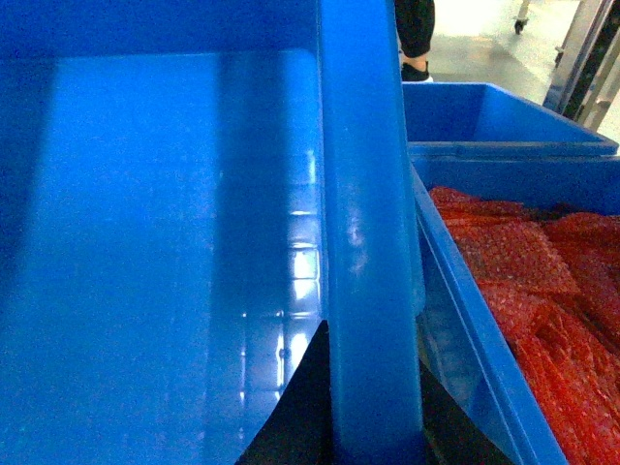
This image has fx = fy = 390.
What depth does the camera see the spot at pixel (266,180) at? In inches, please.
About 10.0 in.
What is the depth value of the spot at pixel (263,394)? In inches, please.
About 8.2 in.
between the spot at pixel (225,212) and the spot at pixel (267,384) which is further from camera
The spot at pixel (225,212).
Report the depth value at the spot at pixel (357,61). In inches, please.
About 3.2 in.
